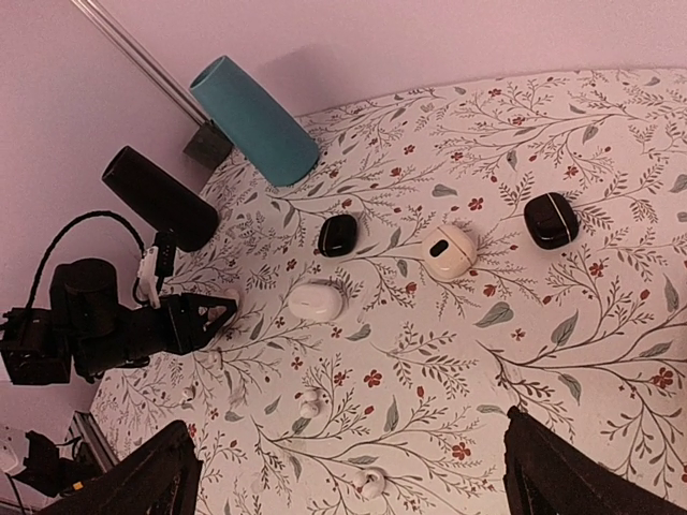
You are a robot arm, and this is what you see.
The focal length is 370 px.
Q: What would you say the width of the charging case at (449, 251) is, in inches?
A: About 1.9 inches
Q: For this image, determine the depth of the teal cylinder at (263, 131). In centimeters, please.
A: About 48.3 centimeters
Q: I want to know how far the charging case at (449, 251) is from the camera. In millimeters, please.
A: About 317 millimeters
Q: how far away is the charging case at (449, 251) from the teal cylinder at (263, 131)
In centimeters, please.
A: About 31.4 centimeters
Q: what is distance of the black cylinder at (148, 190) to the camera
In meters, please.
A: About 0.524 meters
